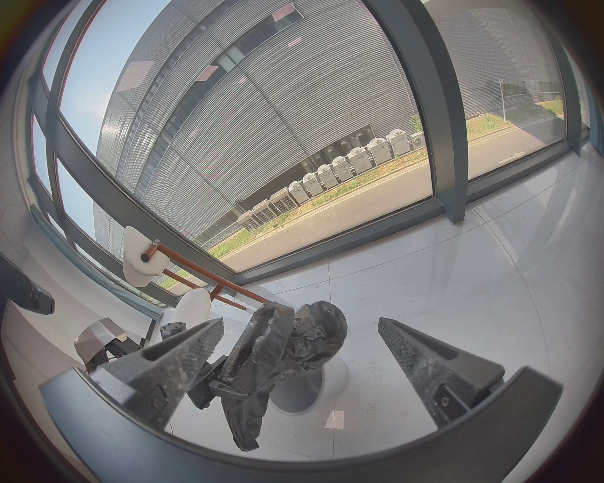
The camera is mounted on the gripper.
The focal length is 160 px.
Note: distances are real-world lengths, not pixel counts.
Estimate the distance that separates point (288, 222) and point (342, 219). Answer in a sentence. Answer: The Euclidean distance from point (288, 222) to point (342, 219) measures 28.2 cm.
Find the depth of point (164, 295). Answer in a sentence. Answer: Relative to the camera, point (164, 295) sits at a depth of 170.8 cm.
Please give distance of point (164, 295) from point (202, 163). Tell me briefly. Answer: Straight-line distance, point (164, 295) to point (202, 163): 204.3 cm.
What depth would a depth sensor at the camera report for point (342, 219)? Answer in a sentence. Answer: From the lens, point (342, 219) is about 83.1 cm away.
